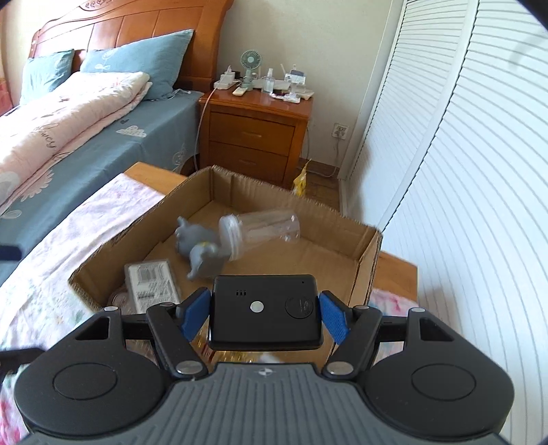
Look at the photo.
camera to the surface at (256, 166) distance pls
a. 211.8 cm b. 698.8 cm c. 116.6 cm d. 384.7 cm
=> c
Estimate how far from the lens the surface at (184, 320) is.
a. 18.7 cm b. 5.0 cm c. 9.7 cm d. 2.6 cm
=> c
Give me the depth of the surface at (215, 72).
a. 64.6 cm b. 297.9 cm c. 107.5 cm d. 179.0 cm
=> c
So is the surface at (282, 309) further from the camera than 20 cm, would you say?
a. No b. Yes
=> a
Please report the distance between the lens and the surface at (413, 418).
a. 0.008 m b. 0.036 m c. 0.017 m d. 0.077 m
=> b
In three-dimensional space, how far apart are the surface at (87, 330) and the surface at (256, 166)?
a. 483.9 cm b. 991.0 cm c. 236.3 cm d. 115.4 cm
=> d
